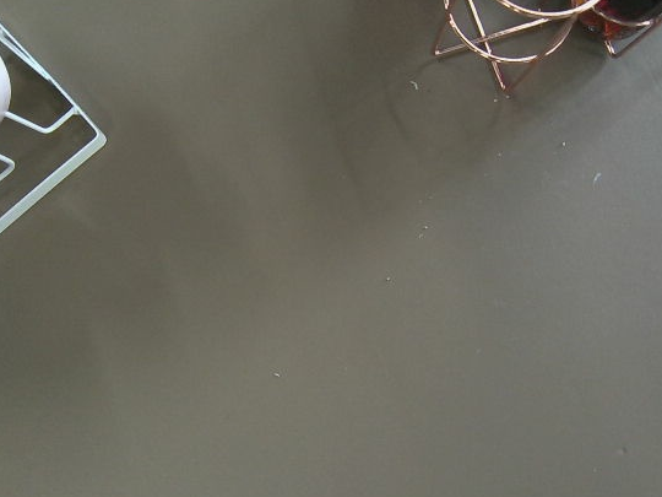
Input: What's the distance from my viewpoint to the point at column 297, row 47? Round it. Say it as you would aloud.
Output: Forty-two centimetres
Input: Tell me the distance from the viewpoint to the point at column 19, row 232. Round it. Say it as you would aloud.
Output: Forty centimetres
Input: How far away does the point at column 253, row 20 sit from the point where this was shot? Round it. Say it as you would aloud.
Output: Forty-two centimetres
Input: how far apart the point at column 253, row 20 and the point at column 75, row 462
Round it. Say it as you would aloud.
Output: Thirty-three centimetres
